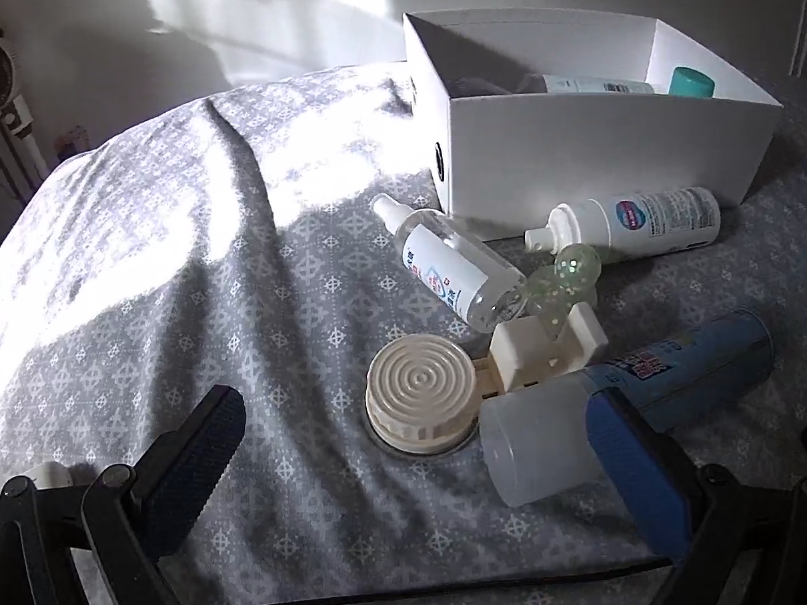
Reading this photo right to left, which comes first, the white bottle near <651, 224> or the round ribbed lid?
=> the white bottle
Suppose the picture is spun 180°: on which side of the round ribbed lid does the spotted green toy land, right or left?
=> left
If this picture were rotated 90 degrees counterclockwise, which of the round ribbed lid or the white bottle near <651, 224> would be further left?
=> the white bottle
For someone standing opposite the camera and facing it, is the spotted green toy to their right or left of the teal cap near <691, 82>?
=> right
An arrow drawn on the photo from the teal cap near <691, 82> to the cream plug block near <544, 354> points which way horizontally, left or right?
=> left
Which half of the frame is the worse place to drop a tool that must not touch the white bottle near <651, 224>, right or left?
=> right
